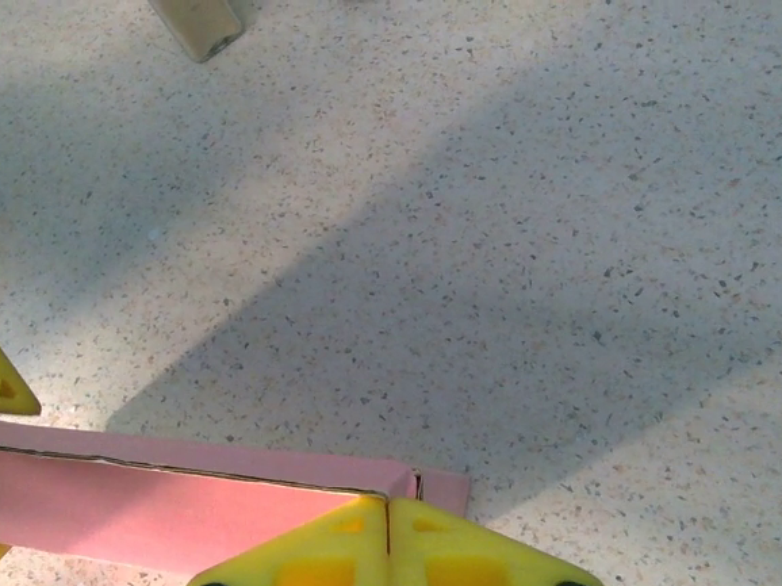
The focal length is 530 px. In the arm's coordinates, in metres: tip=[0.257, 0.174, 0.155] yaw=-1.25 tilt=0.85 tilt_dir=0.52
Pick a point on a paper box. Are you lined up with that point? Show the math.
Paper box: pixel (173, 506)
Where the gripper would land, going straight down: (463, 529)
Error right in the picture ≈ -0.050 m
Error up in the picture ≈ 0.004 m
Picture right, in the arm's axes = (cos(yaw), sin(yaw)) = (cos(-1.25), sin(-1.25)) = (0.315, -0.949)
Picture up, in the arm's axes = (-sin(yaw), cos(yaw)) = (0.949, 0.315)
Move = error right × picture right + error up × picture up = -0.050 × (0.315, -0.949) + 0.004 × (0.949, 0.315) = (-0.012, 0.049) m
Target = tip + move = (0.257, 0.174) + (-0.012, 0.049) = (0.245, 0.223) m
Distance to move = √((-0.012)² + 0.049²) = 0.050 m
Lined up (within 0.02 m)? 0.050 ≥ 0.02, so no
